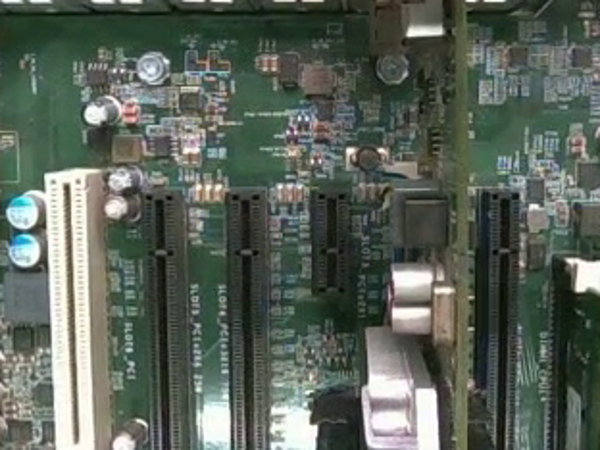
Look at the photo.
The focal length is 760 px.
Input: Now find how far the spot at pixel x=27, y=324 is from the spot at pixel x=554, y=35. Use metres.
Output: That's roughly 0.149 m.
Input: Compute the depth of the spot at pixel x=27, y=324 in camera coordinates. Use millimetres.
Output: Around 195 mm.
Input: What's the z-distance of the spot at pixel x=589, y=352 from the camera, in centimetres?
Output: Approximately 16.7 cm.
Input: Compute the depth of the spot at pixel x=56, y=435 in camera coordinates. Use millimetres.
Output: I'd say 186 mm.
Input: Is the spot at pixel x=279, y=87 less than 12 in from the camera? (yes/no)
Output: Yes.
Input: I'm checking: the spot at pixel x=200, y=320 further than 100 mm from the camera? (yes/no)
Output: Yes.
